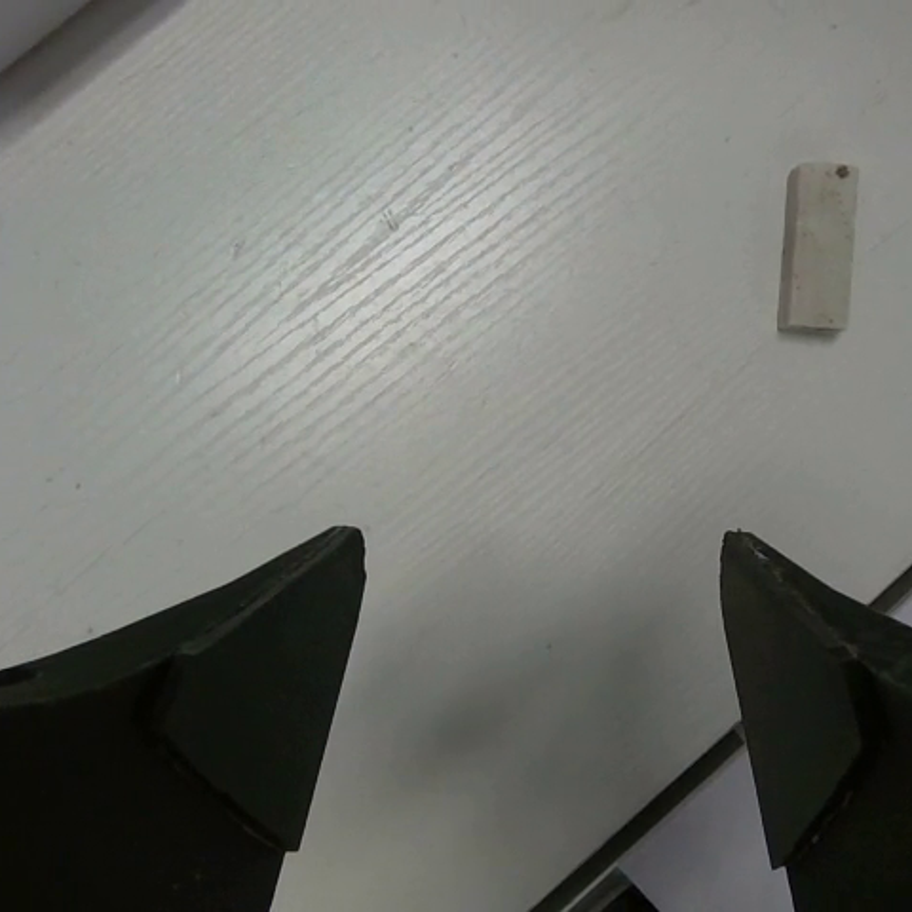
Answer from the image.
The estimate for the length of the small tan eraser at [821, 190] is 5 cm.
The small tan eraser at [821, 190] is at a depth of 24 cm.
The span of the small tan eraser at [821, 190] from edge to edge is 2 cm.
